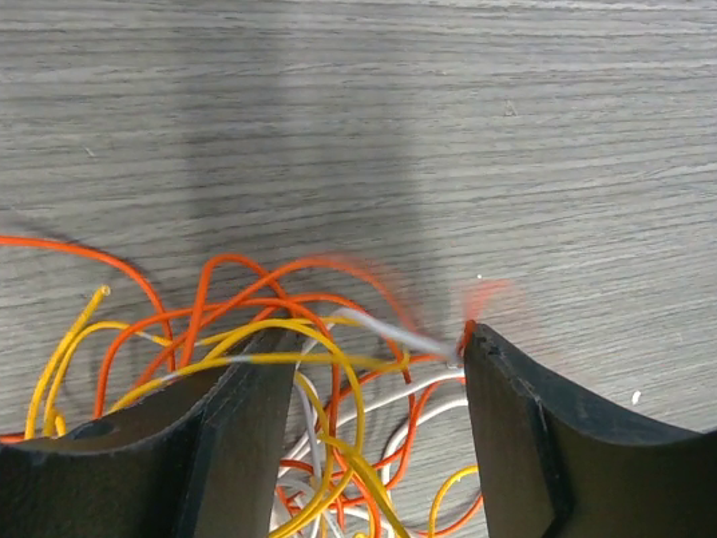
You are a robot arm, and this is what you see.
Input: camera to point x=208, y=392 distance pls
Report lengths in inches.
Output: 3.7
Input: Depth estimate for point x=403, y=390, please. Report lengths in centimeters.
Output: 17.0
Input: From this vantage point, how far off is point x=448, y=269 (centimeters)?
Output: 16.3
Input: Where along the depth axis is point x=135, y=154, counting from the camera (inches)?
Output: 5.1
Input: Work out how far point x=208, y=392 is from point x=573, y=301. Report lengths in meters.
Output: 0.134
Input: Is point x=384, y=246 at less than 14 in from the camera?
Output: Yes
